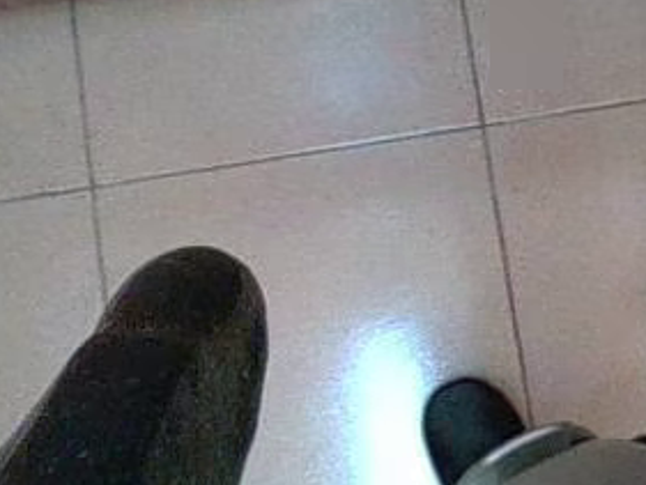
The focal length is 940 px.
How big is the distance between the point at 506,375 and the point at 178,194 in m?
0.274

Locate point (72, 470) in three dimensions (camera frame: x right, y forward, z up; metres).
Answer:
(-0.017, 0.066, -0.015)

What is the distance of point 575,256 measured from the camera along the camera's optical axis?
2.155 ft

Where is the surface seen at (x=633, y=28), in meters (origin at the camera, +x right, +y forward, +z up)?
(0.230, 0.665, 0.159)

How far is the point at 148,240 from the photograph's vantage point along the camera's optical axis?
27.87 inches

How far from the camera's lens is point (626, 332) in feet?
2.121

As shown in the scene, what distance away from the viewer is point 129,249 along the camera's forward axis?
70.1 cm

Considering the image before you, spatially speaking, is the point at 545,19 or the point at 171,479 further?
the point at 545,19

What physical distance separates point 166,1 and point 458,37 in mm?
219

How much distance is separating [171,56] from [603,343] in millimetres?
378

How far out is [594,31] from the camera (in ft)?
2.193

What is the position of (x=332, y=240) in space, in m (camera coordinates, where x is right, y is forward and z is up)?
(0.008, 0.683, 0.002)

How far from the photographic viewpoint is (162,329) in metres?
0.081

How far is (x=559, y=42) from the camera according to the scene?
668 mm

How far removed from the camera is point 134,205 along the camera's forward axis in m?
0.702

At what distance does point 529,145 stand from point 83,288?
0.339m

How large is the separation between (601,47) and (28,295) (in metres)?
0.455

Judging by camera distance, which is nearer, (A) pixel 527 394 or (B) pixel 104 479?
(B) pixel 104 479

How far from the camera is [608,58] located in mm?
667

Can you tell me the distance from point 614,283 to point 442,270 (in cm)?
12.5
